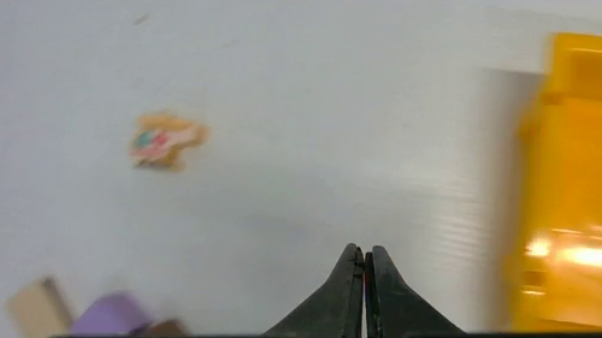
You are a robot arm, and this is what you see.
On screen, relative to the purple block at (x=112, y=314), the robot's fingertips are higher.
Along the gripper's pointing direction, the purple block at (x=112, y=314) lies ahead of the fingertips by 5 cm.
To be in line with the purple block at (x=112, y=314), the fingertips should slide 16 cm left.
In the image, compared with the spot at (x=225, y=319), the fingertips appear higher.
